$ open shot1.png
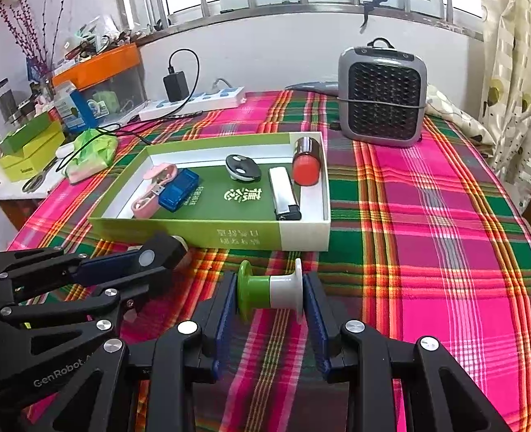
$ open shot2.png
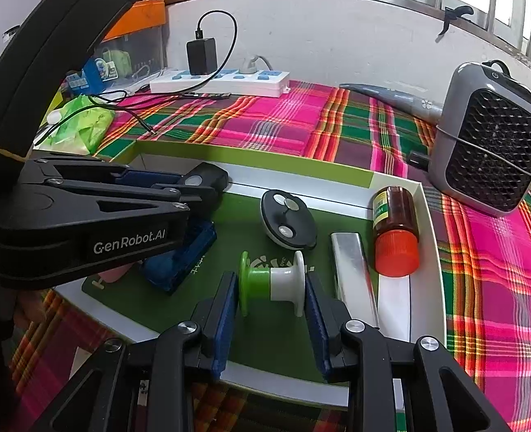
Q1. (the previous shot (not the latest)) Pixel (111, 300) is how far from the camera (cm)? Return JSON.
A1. {"value_cm": 10.2}

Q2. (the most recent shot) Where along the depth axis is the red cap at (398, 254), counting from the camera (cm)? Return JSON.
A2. {"value_cm": 12.7}

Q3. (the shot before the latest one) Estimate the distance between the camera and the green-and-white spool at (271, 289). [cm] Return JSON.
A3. {"value_cm": 11.2}

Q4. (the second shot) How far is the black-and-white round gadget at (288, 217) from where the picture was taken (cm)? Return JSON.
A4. {"value_cm": 15.4}

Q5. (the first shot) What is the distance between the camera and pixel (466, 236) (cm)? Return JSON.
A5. {"value_cm": 18.2}

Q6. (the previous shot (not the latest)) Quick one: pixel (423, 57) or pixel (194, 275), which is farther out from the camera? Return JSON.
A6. {"value": "pixel (423, 57)"}

